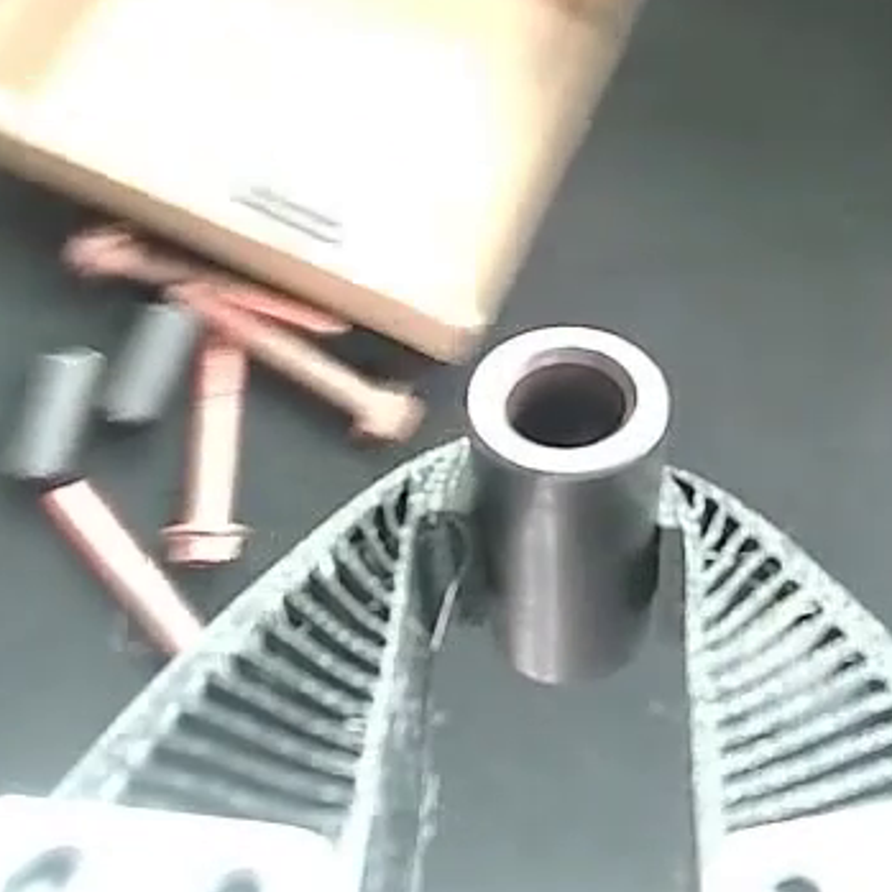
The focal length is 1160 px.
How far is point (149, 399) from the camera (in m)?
0.34
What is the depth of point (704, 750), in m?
0.09
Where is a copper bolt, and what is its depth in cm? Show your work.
Position in the image: (384, 412)
Opposite edges: (202, 319), (413, 429)
Size in the image = √((413 - 202)² + (429 - 319)²) = 238 px
Physical size ≈ 7.1 cm
Depth = focal length · physical size / size in the image = 1160 · 7.1 / 238 = 34.6 cm
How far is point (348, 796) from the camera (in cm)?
8.4
